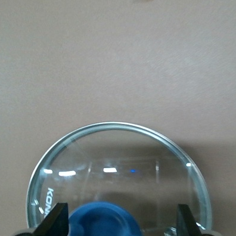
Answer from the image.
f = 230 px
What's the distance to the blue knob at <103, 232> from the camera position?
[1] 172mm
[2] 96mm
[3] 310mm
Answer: [1]
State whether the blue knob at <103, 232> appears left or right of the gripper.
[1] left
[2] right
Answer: [1]
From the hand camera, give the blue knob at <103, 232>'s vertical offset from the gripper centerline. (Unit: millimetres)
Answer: down by 19mm
